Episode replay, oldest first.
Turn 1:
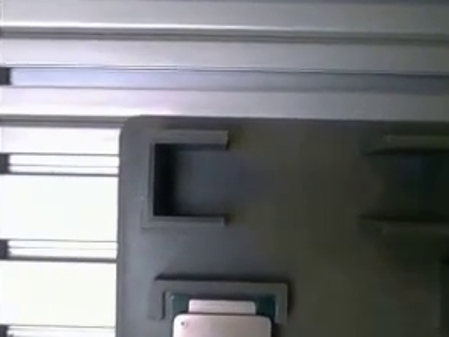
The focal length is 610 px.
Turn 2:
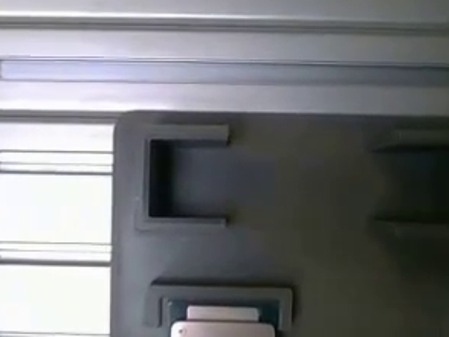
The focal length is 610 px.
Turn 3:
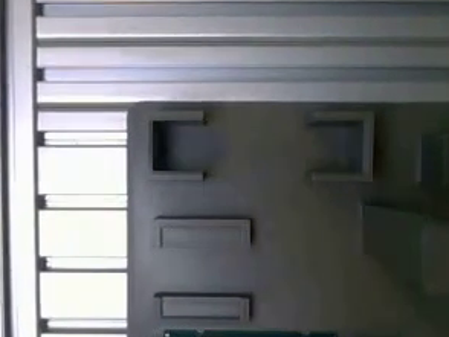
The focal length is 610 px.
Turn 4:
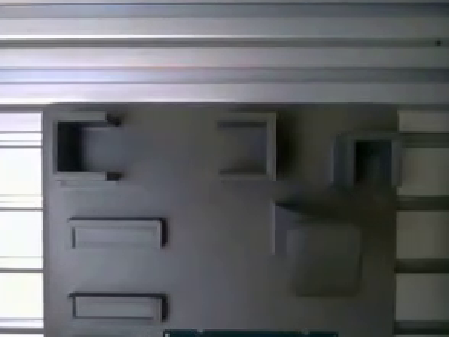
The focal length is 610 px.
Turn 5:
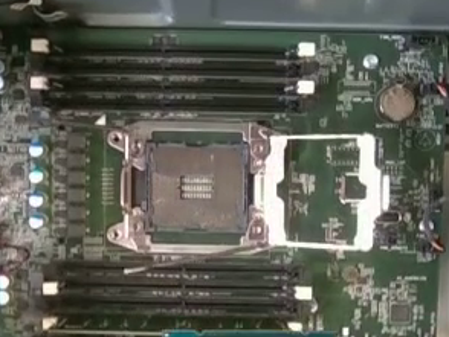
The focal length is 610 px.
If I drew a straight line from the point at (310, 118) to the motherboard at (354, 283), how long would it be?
About 4.0 in.
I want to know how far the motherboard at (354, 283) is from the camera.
About 14.1 in.
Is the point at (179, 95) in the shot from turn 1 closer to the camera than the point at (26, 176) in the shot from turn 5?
Yes.
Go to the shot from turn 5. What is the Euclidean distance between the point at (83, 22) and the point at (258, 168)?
About 5.1 in.
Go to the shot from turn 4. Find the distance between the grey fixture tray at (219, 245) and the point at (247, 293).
About 1.4 in.
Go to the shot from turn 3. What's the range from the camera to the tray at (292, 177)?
About 14.6 in.
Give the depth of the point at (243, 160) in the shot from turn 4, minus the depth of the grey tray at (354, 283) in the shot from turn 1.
4.0 in.
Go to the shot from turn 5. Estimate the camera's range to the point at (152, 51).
About 13.8 in.
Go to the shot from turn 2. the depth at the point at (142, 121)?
About 10.1 in.
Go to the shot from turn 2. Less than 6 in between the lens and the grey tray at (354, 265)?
No.
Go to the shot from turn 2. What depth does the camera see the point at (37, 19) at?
About 10.3 in.
